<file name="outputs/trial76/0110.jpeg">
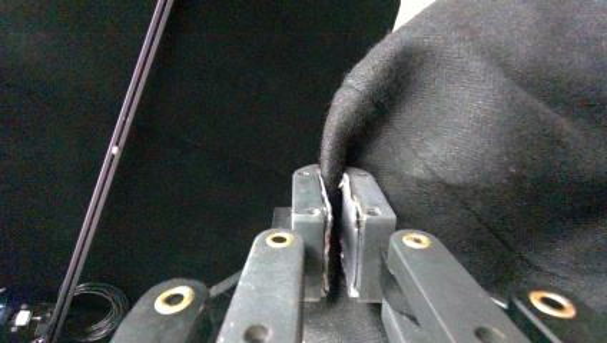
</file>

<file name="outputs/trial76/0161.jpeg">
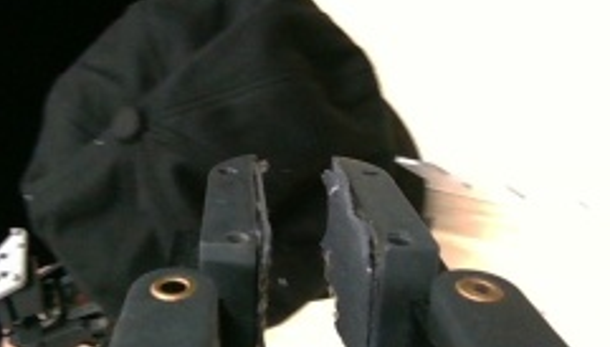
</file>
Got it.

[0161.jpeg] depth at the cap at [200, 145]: 11.0 inches
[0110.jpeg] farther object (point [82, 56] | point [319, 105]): point [319, 105]
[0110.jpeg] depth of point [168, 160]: 44.3 inches
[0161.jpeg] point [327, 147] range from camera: 11.8 inches
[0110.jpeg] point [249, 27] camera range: 43.0 inches
